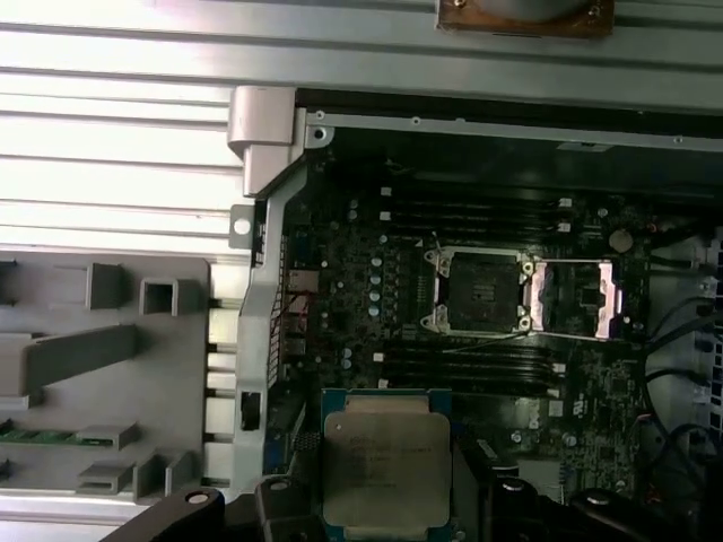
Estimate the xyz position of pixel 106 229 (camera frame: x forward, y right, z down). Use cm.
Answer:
(40.2, -22.8, -4.1)

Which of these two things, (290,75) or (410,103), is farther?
(290,75)

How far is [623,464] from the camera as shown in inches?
14.89

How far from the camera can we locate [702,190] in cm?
35.5

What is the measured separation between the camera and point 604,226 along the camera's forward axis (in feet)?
1.25

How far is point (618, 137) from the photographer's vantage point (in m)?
0.23

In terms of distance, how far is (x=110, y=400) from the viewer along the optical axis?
39.1 cm

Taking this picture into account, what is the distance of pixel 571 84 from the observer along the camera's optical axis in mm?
406

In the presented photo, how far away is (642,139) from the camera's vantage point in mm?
232

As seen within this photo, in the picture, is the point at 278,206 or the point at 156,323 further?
the point at 156,323

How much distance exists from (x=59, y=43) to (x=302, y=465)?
46.1 centimetres

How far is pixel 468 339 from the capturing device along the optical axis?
378 mm

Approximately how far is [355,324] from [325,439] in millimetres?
228

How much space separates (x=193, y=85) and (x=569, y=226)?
355mm

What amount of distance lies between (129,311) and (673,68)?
21.19 inches

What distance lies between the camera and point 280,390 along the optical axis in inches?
13.55

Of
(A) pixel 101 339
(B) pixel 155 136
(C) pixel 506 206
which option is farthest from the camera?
(B) pixel 155 136

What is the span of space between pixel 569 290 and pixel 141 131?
0.40 metres

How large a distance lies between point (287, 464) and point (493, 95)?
35.1 centimetres

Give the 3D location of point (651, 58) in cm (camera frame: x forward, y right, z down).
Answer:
(40.6, 26.7, -19.9)

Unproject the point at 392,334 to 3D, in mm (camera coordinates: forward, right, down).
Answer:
(378, 28, 50)

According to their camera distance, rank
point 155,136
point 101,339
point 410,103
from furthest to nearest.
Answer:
1. point 155,136
2. point 101,339
3. point 410,103

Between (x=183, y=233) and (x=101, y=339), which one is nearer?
(x=101, y=339)
